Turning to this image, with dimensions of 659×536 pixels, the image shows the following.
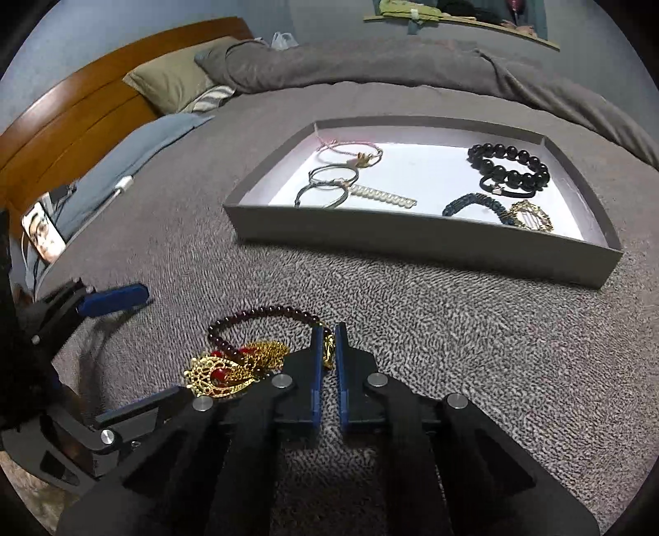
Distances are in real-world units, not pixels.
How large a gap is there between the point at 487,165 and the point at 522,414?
21.2 centimetres

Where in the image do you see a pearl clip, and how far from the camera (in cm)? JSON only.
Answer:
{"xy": [383, 198], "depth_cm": 19.5}

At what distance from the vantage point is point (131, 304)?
148 mm

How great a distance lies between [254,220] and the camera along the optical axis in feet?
0.574

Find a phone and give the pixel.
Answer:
[43,237]

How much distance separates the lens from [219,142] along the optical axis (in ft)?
1.387

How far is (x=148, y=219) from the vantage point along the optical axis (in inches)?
11.16

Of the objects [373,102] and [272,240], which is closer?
[272,240]

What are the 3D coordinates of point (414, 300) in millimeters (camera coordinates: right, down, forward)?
(48, 16, 131)

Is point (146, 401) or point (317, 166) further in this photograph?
point (317, 166)

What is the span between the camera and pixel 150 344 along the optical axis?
0.458 feet

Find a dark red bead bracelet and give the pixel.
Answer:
(264, 313)

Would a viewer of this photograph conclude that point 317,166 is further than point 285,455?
Yes

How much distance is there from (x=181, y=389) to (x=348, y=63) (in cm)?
80.5

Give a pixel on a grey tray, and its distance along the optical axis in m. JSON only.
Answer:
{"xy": [412, 248], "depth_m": 0.142}

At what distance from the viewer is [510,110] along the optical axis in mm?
329

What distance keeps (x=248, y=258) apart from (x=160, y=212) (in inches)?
8.03

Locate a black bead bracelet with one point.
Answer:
(511, 165)

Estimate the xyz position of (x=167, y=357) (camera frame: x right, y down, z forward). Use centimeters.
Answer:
(-10.1, 5.5, 13.1)

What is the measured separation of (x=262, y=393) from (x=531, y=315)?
0.451 feet

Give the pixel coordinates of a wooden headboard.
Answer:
[82, 111]

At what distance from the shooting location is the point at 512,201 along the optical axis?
16.4cm

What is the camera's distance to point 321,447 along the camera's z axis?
0.295 ft
